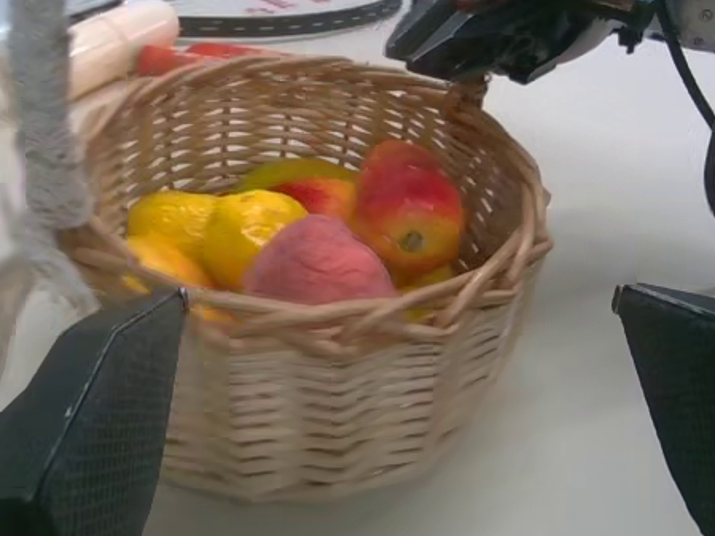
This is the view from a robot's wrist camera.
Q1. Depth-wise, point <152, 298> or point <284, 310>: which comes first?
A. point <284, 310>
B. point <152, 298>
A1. B.

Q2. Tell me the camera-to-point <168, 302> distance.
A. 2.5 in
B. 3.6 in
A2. B.

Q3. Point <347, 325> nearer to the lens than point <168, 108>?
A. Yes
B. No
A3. A.

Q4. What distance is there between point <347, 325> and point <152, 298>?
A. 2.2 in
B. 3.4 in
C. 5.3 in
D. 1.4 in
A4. B.

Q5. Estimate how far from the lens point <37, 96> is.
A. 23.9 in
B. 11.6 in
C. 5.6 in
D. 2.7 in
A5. C.

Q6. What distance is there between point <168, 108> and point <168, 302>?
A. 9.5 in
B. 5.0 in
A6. A.

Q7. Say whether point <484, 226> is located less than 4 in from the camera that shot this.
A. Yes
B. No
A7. B.

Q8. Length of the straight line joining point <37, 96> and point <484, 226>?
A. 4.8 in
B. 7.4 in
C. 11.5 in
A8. B.

